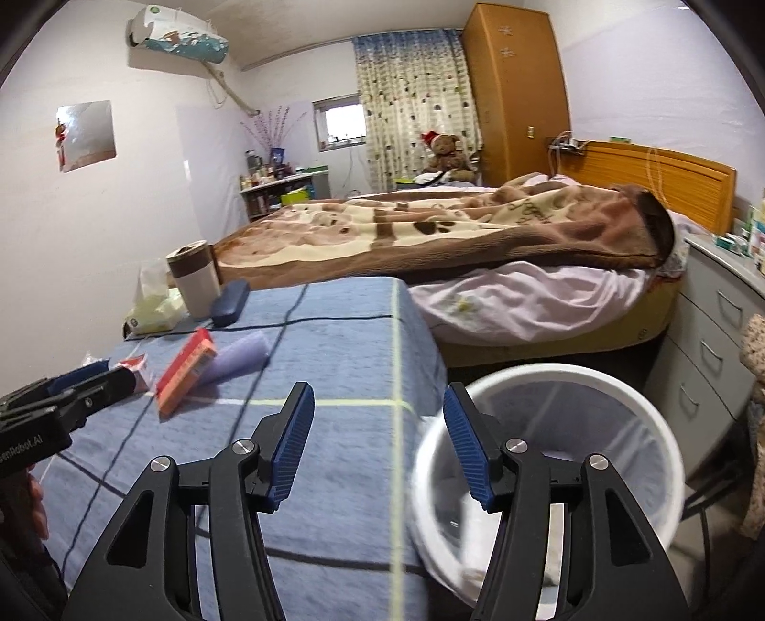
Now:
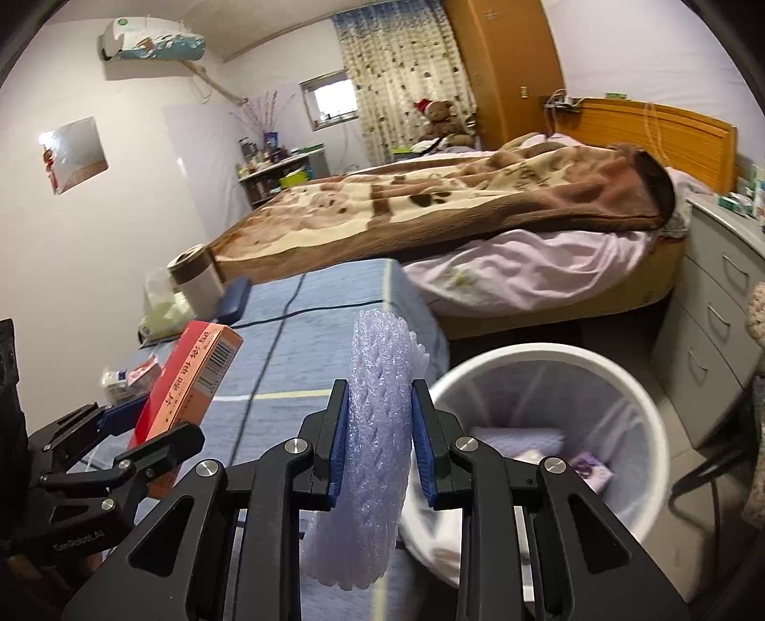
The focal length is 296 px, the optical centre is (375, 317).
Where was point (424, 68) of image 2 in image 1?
[435, 100]
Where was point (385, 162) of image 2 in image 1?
[387, 190]
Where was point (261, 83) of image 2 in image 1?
[275, 97]
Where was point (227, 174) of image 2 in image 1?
[230, 183]
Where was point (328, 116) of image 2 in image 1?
[335, 138]
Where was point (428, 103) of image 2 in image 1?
[435, 136]
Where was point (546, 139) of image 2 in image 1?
[549, 179]
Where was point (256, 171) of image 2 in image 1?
[259, 185]
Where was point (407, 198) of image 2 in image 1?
[410, 225]
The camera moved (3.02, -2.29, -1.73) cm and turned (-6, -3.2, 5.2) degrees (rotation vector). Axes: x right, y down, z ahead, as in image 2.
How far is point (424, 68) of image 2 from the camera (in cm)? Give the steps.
In image 1: (435, 100)
Lens distortion: too large to triangulate
Estimated depth ≈ 179.8 cm
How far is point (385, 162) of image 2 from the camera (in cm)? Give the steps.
In image 1: (387, 190)
Lens distortion: too large to triangulate
Estimated depth ≈ 233.8 cm
